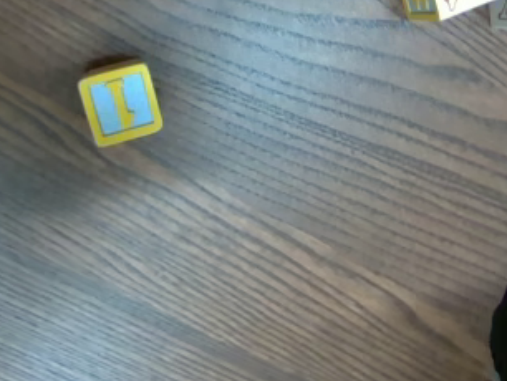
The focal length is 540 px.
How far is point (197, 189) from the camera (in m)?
0.27
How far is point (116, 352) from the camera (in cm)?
28.1
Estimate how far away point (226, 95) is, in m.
0.26
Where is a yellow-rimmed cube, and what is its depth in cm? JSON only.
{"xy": [116, 93], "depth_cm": 22.4}
